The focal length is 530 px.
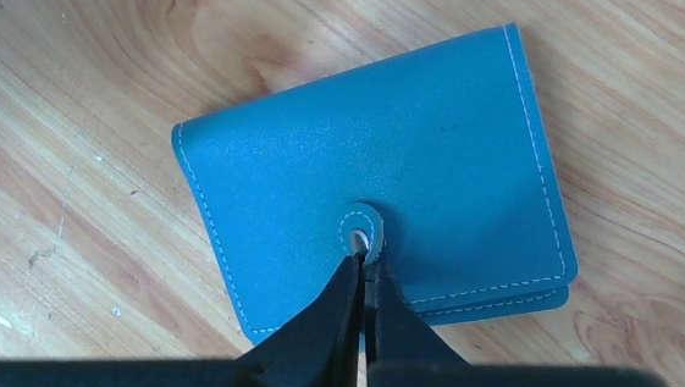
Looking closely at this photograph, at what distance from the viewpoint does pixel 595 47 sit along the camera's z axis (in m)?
0.139

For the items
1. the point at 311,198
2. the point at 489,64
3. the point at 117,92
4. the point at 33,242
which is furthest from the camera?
the point at 33,242

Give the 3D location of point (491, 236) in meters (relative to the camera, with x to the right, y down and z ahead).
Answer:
(0.041, 0.012, 0.140)

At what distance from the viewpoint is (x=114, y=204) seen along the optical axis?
19.4cm

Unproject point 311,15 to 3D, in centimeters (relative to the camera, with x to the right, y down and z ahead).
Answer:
(-0.9, -5.4, 16.1)

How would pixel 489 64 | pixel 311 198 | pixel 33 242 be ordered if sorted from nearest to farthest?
pixel 489 64 < pixel 311 198 < pixel 33 242

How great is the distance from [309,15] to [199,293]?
0.334ft

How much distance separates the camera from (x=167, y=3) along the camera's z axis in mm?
175

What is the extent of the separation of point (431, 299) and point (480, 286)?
0.047 ft

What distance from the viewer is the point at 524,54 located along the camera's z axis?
0.131 m

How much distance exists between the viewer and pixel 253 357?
0.081 m

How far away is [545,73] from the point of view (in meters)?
0.144

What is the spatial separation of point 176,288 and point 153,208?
0.030m

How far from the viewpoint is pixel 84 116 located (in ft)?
0.629

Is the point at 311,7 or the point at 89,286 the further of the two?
the point at 89,286

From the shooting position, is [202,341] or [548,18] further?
[202,341]

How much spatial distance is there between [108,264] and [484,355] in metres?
0.137

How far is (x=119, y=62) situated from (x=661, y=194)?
0.576ft

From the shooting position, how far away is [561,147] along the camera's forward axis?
145mm

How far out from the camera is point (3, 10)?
0.195m

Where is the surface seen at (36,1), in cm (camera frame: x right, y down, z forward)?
(-10.5, -6.6, 19.0)

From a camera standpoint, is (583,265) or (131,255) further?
(131,255)

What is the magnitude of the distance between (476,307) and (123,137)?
0.430 ft
